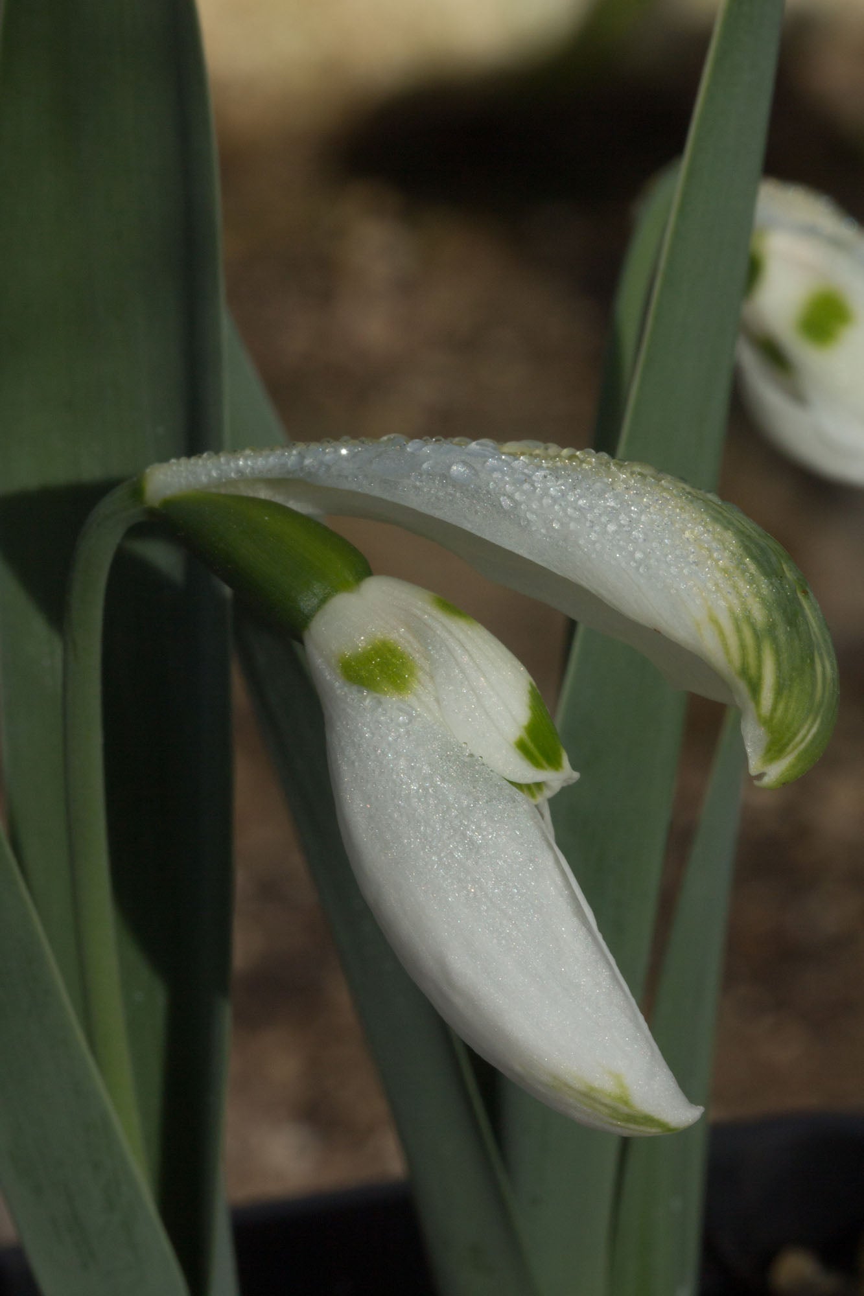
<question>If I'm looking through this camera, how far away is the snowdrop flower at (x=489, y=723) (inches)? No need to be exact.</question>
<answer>4 in</answer>
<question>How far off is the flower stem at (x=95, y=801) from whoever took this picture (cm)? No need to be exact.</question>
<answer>11 cm</answer>
